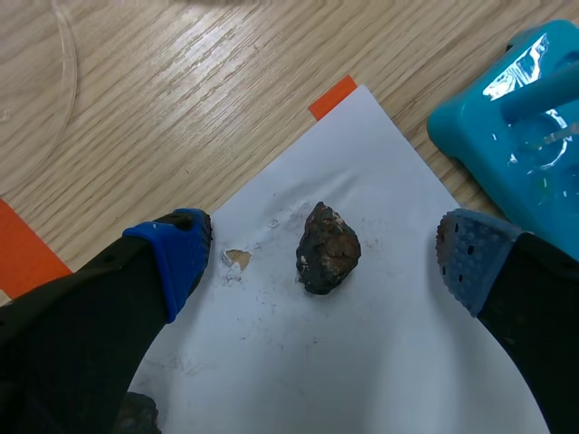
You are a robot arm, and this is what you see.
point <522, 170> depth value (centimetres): 11.8
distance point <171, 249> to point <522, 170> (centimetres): 11.4
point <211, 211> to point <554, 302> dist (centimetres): 9.7
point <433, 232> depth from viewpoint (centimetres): 12.8
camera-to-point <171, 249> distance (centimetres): 9.5
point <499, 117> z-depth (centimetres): 11.6
